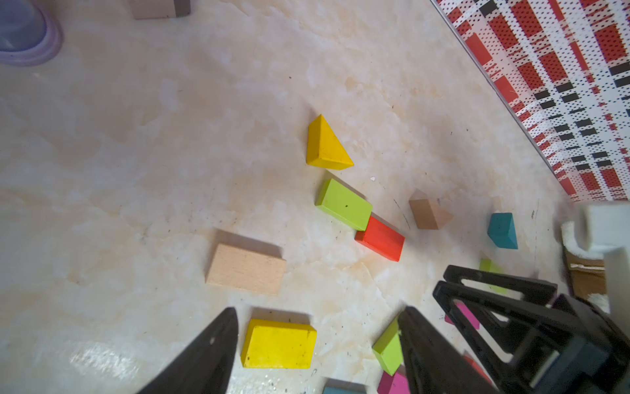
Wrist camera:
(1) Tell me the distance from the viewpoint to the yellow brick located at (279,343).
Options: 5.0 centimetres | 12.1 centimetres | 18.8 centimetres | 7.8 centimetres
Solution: 18.8 centimetres
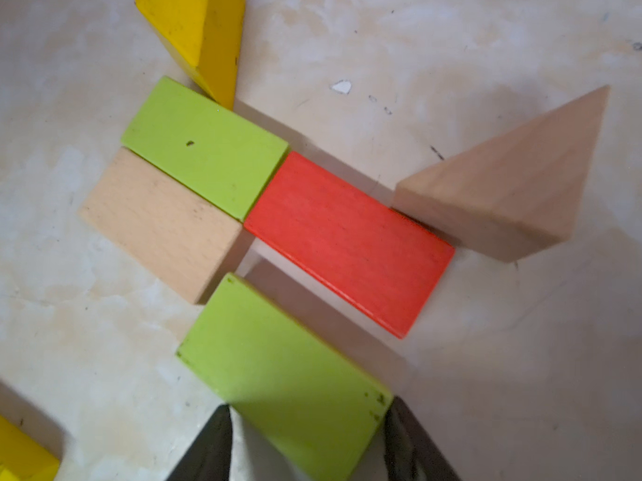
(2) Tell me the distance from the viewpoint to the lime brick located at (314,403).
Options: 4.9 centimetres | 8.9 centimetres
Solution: 8.9 centimetres
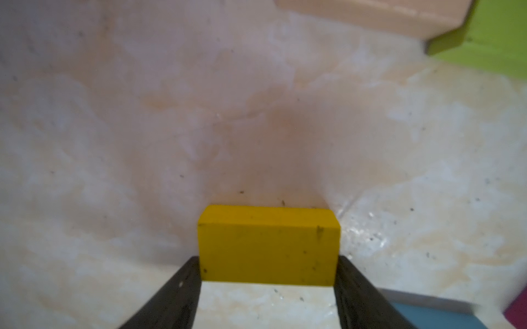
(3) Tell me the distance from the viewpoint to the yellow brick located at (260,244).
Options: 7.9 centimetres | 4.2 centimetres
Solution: 7.9 centimetres
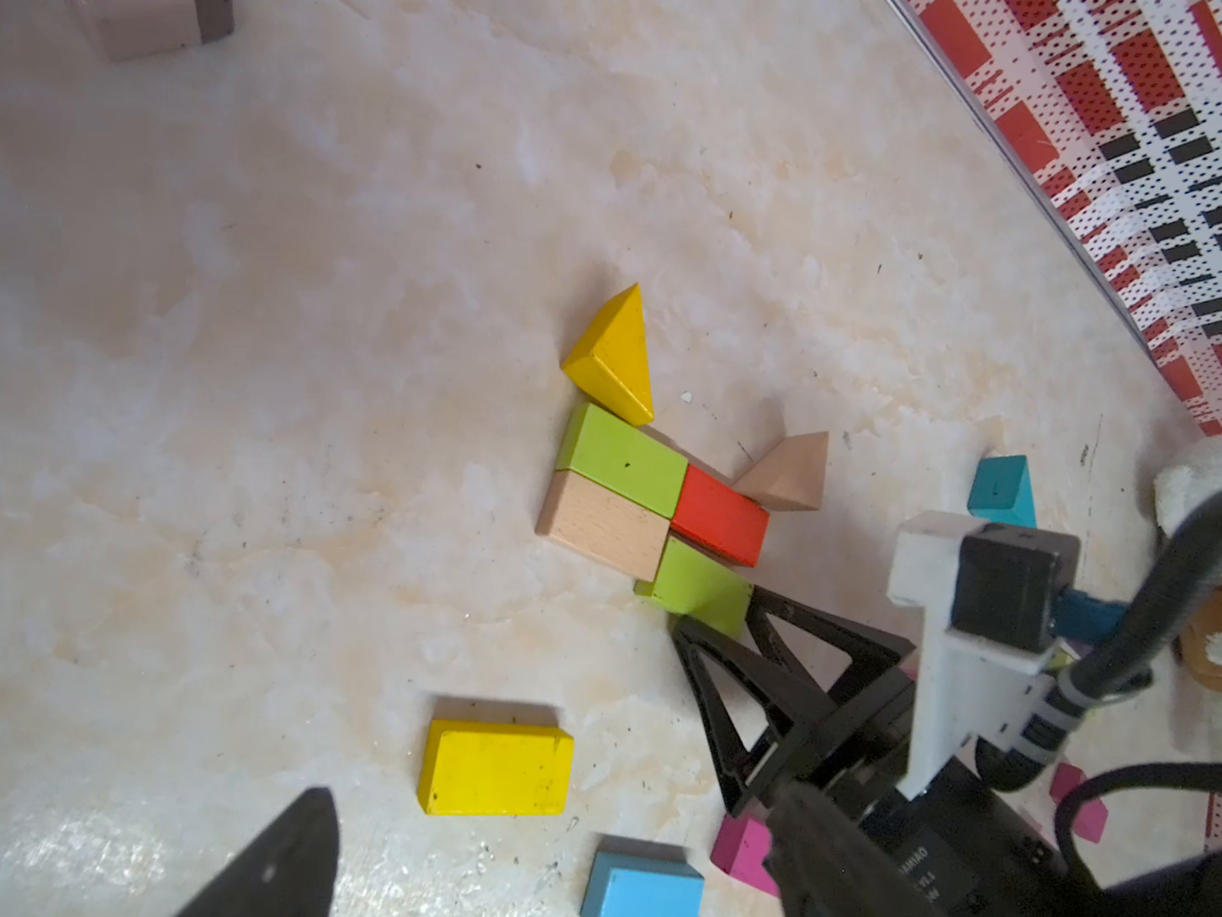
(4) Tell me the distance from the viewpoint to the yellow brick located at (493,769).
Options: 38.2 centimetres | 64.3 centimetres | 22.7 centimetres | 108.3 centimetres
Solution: 22.7 centimetres
